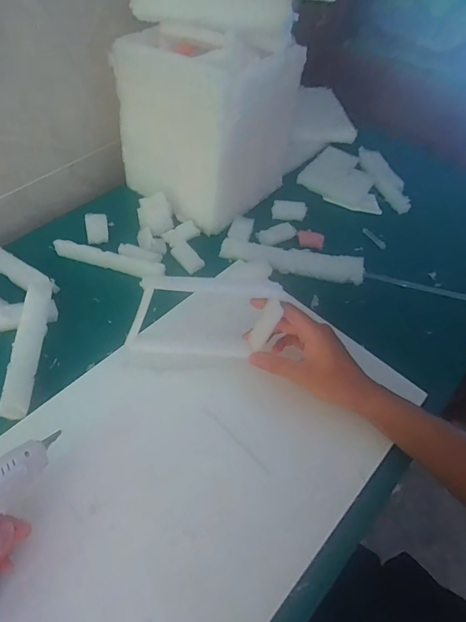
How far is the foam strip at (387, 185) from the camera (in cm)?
69.9
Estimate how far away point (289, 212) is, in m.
0.639
